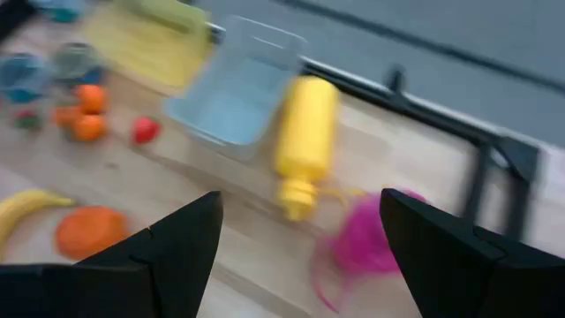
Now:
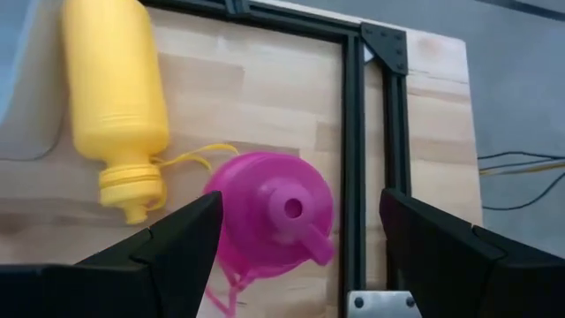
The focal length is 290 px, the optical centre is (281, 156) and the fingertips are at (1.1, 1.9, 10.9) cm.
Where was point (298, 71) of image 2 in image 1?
[433, 156]
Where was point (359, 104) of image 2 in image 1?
[476, 192]
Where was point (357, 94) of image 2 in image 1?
[477, 184]
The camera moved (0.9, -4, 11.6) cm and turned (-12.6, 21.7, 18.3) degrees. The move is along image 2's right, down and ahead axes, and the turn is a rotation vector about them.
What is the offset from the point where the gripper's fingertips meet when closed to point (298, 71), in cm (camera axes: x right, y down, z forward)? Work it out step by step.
In image 1: (433, 156)
Lens distortion: small
Without the rotation = (433, 156) rotated by (12.6, -21.7, -18.3) degrees = (299, 67)
Disparity in y = 67 - 71 = -4 px, too small to triangulate
Estimated depth ≈ 33.4 cm
Right of the camera = (x - centre x) * depth / focal length = (298 - 281) * 33.4 / 290 = 2.0 cm
Down from the camera = (y - centre y) * depth / focal length = (71 - 156) * 33.4 / 290 = -9.8 cm
From the fingertips = (right, down, depth) - fingertips = (2.0, -9.8, 33.4) - (1.1, 1.9, 10.9) = (0.9, -11.7, 22.5) cm
Between the fingers? no
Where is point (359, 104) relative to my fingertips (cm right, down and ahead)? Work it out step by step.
In image 1: (476, 192)
Lens distortion: small, but the shift is too small to rely on once the turn is undone
Estimated depth ≈ 32.2 cm
Right of the camera = (x - centre x) * depth / focal length = (359 - 281) * 32.2 / 290 = 8.7 cm
Down from the camera = (y - centre y) * depth / focal length = (104 - 156) * 32.2 / 290 = -5.8 cm
From the fingertips = (right, down, depth) - fingertips = (8.7, -5.8, 32.2) - (1.1, 1.9, 10.9) = (7.6, -7.7, 21.3) cm
Between the fingers? no
